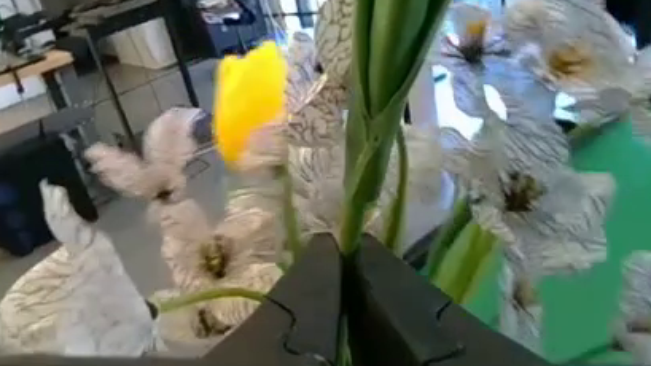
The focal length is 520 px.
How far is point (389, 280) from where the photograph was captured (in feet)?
0.283

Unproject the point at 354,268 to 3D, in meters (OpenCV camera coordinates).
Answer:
(0.005, 0.015, 0.094)

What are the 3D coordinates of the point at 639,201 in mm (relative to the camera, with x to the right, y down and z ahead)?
(349, 20, 606)

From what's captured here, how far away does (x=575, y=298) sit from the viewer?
0.499 meters

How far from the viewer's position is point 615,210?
23.61 inches

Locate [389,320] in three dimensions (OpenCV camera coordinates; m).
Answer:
(0.008, 0.019, 0.071)

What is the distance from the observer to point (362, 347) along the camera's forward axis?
7.4 centimetres

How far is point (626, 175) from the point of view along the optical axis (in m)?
0.653

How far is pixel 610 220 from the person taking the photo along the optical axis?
58.5cm

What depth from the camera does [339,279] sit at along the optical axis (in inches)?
3.46

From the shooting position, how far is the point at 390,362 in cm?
6.3

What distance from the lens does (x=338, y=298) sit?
81 millimetres
